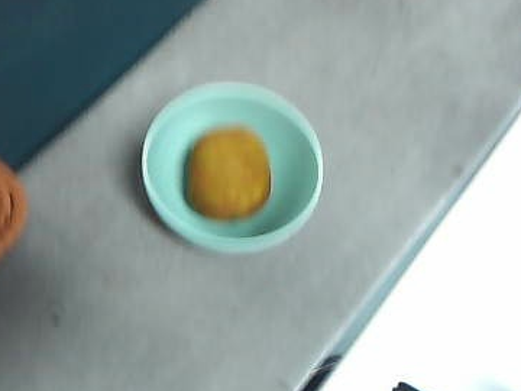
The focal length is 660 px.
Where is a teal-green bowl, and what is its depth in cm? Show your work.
Location: (207, 107)
Edges: (232, 83), (232, 252)
Size in the image = 252 - 83 = 169 px
Actual size ≈ 12.1 cm
Depth = focal length · actual size / size in the image = 660 · 12.1 / 169 = 47.3 cm
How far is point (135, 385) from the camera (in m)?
0.429
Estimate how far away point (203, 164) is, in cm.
44.9
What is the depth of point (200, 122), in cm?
46.9
